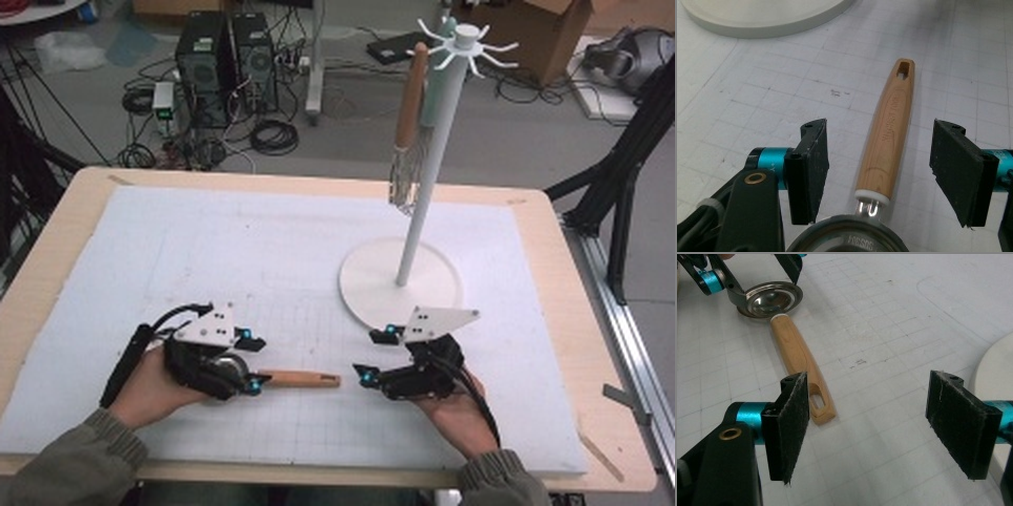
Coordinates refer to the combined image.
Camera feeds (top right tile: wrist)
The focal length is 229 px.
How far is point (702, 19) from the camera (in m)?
0.22
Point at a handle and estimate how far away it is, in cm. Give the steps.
Location: (888, 136)
Endpoints: (871, 125), (906, 133)
Apparent span = √((906 − 871)² + (133 − 125)²) = 36 px
Actual span ≈ 2.4 cm
Distance = focal length × actual span ÷ apparent span = 229 × 2.4 ÷ 36 = 15.3 cm
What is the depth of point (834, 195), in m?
0.14
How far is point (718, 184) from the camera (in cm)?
14.9
